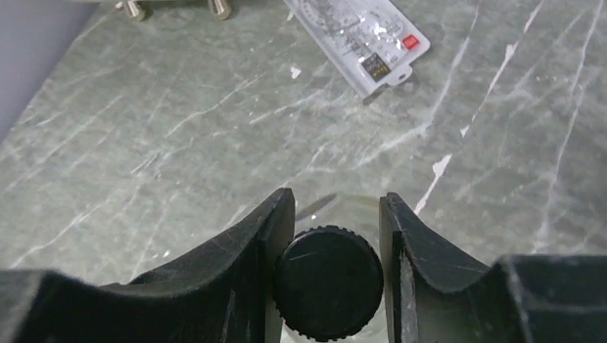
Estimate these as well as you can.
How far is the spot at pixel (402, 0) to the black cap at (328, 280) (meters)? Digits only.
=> 0.359
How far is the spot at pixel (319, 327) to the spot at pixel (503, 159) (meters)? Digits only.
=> 0.271
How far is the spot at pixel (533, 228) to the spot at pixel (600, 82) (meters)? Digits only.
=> 0.132
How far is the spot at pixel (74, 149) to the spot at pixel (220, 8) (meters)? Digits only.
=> 0.240
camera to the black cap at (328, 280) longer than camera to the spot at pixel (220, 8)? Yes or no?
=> no
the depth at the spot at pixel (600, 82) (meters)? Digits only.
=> 0.312
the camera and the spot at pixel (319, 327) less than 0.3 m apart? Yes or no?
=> yes
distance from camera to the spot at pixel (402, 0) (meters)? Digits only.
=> 0.402
